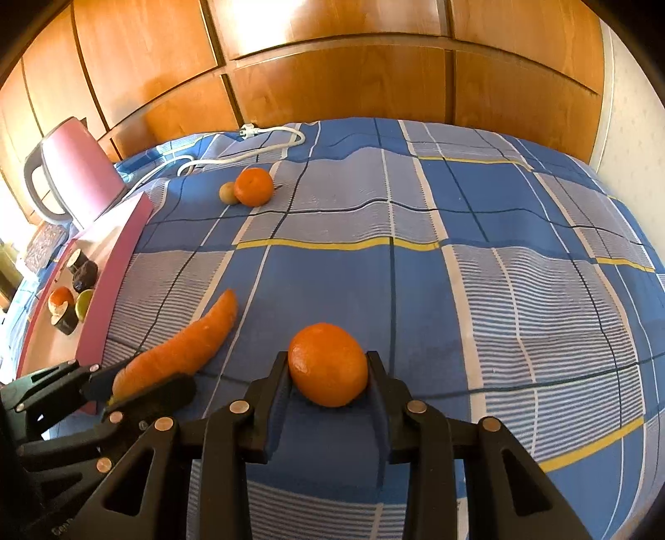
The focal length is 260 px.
Prompt: What width must the gripper clear to close on the orange at x=326, y=360 in cm? Reply in plain English.
Response: Side to side, the width of the orange at x=326, y=360 is about 3.2 centimeters.

Prompt: How far does the camera sit from the small yellow fruit at x=227, y=195 in cm? Reply in plain English.
Response: The camera is separated from the small yellow fruit at x=227, y=195 by 24.1 centimeters.

Prompt: Could you tell me how far apart the small yellow fruit at x=227, y=195 and the orange at x=326, y=360 really are in cm? Reply in plain English.
Response: The small yellow fruit at x=227, y=195 and the orange at x=326, y=360 sit about 21.7 centimeters from each other.

